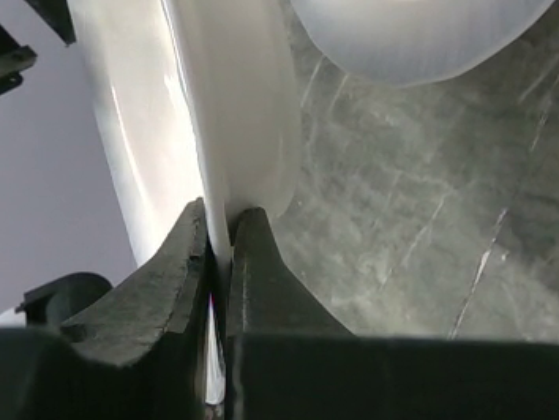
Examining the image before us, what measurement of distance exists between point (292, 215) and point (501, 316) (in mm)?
184

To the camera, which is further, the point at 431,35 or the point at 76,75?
the point at 76,75

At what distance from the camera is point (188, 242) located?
0.12 metres

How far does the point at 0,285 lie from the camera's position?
2.646 ft

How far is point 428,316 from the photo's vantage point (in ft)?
0.95

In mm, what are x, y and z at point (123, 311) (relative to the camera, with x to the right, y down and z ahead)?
(-21, 13, 84)

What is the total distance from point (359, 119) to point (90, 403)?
0.30 metres

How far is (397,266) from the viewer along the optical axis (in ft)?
1.02

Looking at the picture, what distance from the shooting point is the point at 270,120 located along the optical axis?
0.485ft

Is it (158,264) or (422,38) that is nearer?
(158,264)

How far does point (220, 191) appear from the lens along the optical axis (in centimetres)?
12.0

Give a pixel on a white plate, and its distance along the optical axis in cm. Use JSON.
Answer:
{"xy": [155, 67], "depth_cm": 22.9}

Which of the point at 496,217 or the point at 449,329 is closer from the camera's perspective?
the point at 496,217

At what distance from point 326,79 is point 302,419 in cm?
34.6

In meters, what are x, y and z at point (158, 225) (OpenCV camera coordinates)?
(-0.045, 0.005, 0.231)

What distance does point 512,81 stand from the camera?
9.31 inches

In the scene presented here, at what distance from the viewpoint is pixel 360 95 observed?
332 millimetres

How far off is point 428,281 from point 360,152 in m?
0.08
